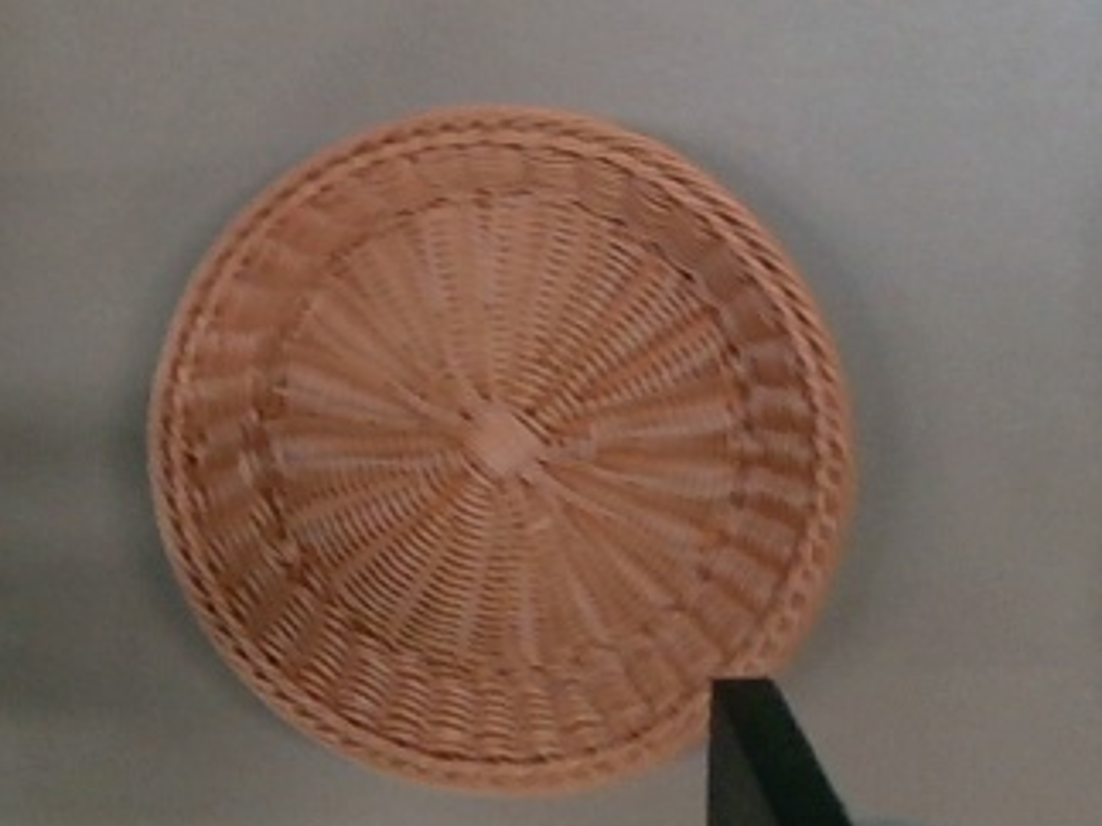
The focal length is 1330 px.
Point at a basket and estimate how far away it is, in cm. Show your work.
Position in the image: (503, 465)
Edges: (240, 675), (756, 223)
Size in pixels = √((756 - 240)² + (675 - 223)²) = 686 px
Physical size ≈ 29.2 cm
Distance = focal length × physical size / size in pixels = 1330 × 29.2 / 686 = 56.6 cm
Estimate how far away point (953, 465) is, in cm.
59.7
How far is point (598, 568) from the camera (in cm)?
59.9
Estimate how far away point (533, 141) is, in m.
0.544
